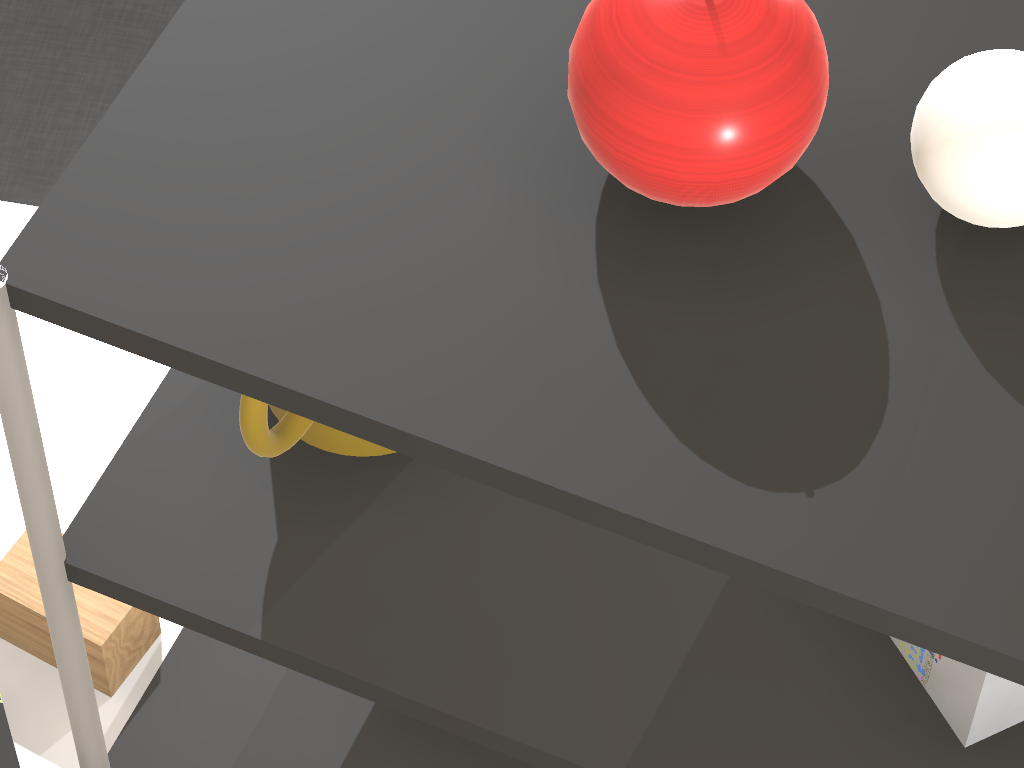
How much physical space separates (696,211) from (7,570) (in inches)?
15.82

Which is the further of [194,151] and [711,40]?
[194,151]

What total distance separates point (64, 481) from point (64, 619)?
0.703ft

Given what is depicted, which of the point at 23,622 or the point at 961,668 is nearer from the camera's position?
the point at 961,668

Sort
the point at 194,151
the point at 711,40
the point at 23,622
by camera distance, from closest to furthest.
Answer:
the point at 711,40 → the point at 194,151 → the point at 23,622

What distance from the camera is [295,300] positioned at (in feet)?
2.94

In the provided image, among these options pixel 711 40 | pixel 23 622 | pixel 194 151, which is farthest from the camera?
pixel 23 622

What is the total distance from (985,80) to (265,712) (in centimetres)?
45.3

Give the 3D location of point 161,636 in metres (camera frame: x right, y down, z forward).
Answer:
(-0.150, 0.108, 1.215)

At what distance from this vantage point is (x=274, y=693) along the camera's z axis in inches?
46.65

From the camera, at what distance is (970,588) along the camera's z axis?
2.740ft

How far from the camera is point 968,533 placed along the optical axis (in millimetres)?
847

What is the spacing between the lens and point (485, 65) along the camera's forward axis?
956 millimetres

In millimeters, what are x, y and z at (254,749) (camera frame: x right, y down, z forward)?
(-106, 151, 1169)

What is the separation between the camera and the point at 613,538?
3.407 feet

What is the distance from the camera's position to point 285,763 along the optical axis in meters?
1.17

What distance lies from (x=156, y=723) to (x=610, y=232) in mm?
370

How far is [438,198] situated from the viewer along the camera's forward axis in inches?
36.27

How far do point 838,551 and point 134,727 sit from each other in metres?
0.43

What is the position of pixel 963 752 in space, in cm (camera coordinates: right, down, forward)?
(15.7, 12.8, 98.8)

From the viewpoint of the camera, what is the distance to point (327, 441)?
3.460ft

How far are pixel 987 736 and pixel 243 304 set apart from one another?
1.005 ft
